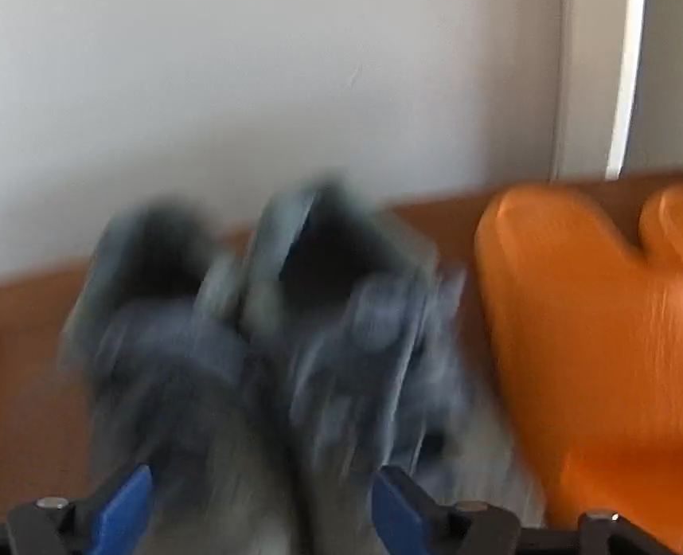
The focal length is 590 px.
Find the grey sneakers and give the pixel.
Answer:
[266, 371]

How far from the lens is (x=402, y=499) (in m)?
0.10

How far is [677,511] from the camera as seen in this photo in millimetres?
247

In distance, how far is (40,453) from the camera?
1.043ft

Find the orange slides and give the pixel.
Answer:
(680,354)

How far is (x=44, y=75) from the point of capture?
518 millimetres

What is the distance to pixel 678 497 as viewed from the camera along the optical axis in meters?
0.25

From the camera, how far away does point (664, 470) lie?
0.874ft

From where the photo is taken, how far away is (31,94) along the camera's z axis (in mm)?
526
